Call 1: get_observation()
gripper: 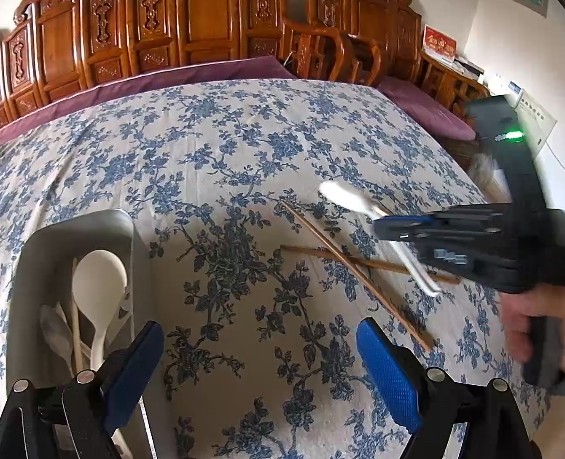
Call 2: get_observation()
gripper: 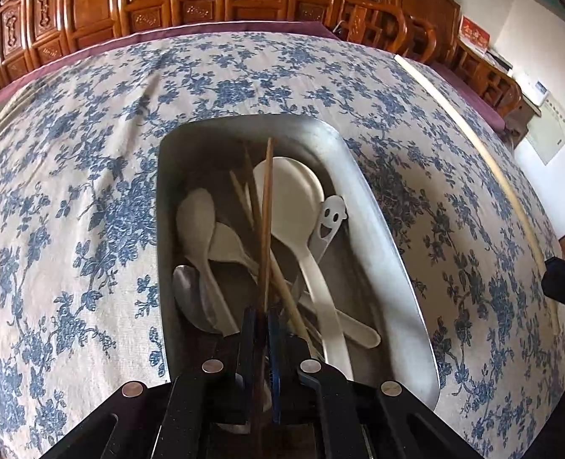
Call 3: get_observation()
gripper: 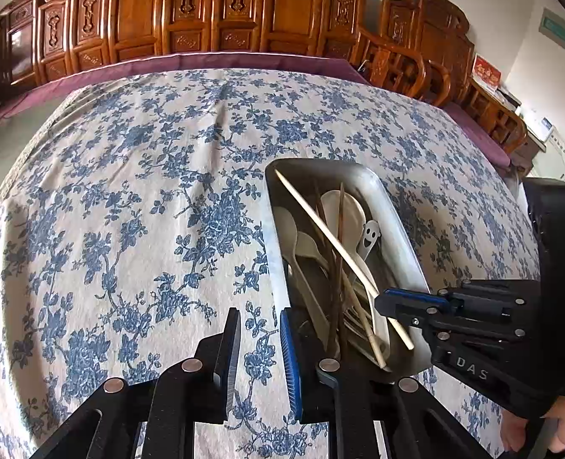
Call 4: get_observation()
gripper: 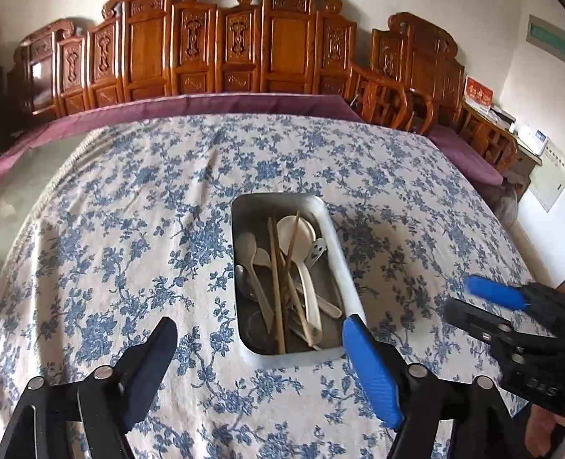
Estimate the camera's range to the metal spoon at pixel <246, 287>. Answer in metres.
The estimated depth of the metal spoon at pixel <246, 287> from the camera is 0.285 m.

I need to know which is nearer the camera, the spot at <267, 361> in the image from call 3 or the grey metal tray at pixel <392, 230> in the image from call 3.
Measured from the camera, the closer of the spot at <267, 361> in the image from call 3 and the grey metal tray at pixel <392, 230> in the image from call 3 is the spot at <267, 361> in the image from call 3.

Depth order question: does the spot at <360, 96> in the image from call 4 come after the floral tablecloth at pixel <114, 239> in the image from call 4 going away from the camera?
yes

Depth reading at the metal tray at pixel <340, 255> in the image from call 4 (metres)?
The depth of the metal tray at pixel <340, 255> in the image from call 4 is 0.290 m.

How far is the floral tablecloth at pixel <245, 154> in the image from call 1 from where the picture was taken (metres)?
Seen from the camera, the floral tablecloth at pixel <245, 154> in the image from call 1 lies at a depth of 0.328 m.

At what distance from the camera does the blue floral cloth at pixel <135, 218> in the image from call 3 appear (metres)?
The blue floral cloth at pixel <135, 218> in the image from call 3 sits 0.242 m from the camera.

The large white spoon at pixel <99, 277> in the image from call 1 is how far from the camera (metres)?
The distance between the lens and the large white spoon at pixel <99, 277> in the image from call 1 is 0.174 m.

